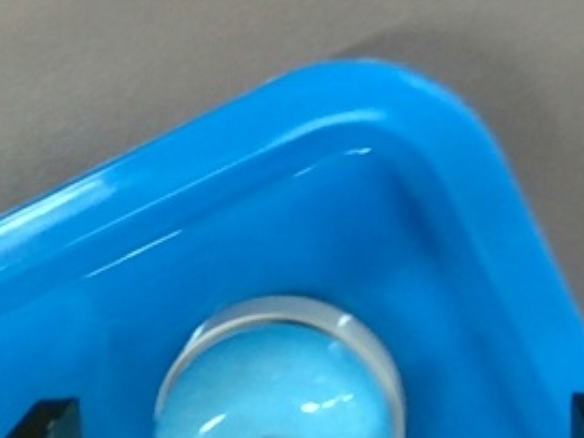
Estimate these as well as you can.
**Give me the depth of the light blue bell at (280,434). In centimeters, please.**
19.9 centimetres

**Who's farther from the camera here, the point at (138,86) or the point at (533,278)?**
The point at (138,86)

**Is the camera more than 11 centimetres away from the point at (447,99)? (Y/N)**
Y

**What distance is the tray at (13,278) from the camera at? In centimeters, please.**
20.6 centimetres

**Could you estimate how far the point at (59,170) is from the camera? In centimeters, please.**
23.1 centimetres

**For this image, determine the depth of the point at (520,436). In centimeters, please.**
22.7 centimetres

**Could you work out the distance between the light blue bell at (280,434) and the tray at (13,278)? In centimeters, please.**
7.2 centimetres

**what is distance of the point at (288,402) to the camera
In centimeters, please.**
20.0 centimetres

